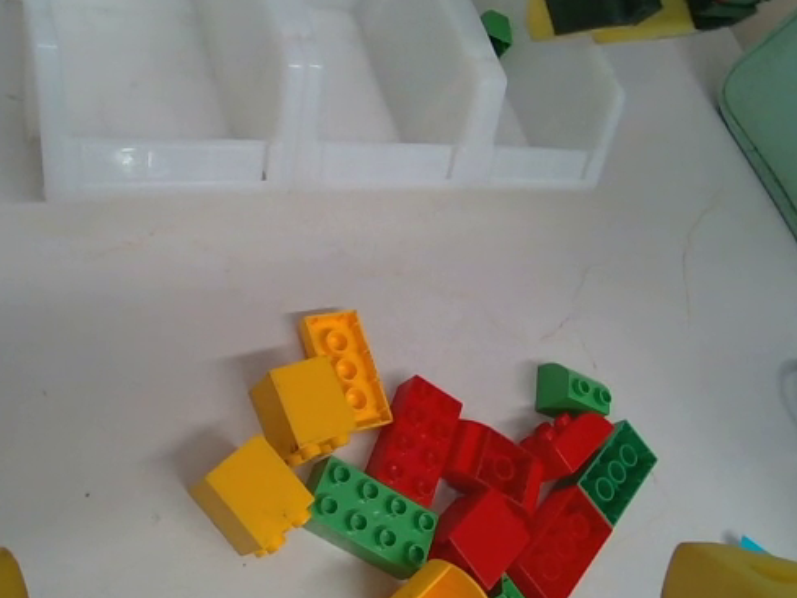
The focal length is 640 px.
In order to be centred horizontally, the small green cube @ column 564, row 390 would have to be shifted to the left.
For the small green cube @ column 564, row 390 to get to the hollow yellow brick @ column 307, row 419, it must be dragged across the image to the left.
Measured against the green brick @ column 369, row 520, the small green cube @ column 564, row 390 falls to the right in the image.
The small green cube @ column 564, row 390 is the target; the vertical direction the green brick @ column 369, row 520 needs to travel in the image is up.
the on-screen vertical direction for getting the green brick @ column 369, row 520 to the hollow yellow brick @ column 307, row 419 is up
